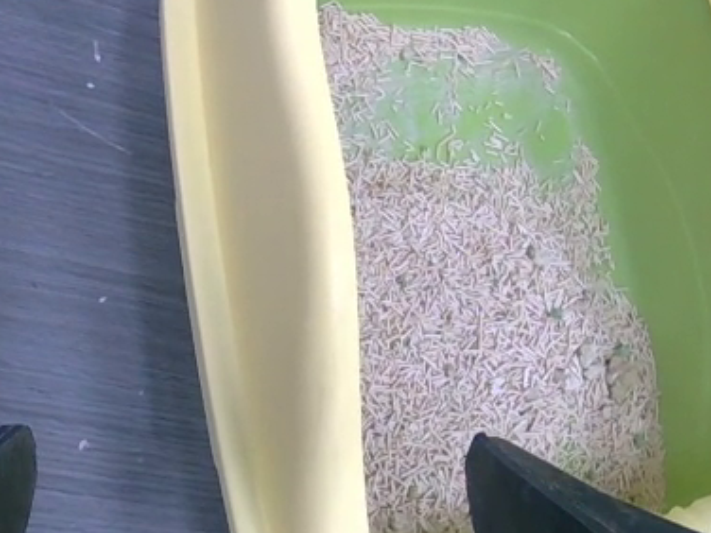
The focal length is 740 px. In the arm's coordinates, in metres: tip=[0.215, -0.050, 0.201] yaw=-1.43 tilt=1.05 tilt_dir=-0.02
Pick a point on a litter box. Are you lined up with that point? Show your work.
Litter box: at (689, 17)
Going straight down, the gripper lands at: (132, 458)
Offset right in the picture: about 0.234 m
Offset up in the picture: about 0.203 m
Picture right, in the arm's axes = (cos(yaw), sin(yaw)) = (cos(-1.43), sin(-1.43)) = (0.140, -0.990)
Picture up, in the arm's axes = (-sin(yaw), cos(yaw)) = (0.990, 0.140)
Move = offset right * picture right + offset up * picture up = 0.234 * (0.140, -0.990) + 0.203 * (0.990, 0.140) = (0.234, -0.203) m
Target = tip + move = (0.215, -0.050) + (0.234, -0.203) = (0.449, -0.253) m
Distance to move = sqrt(0.234^2 + (-0.203)^2) = 0.310 m
Lined up (within 0.02 m)? 0.310 >= 0.02, so no
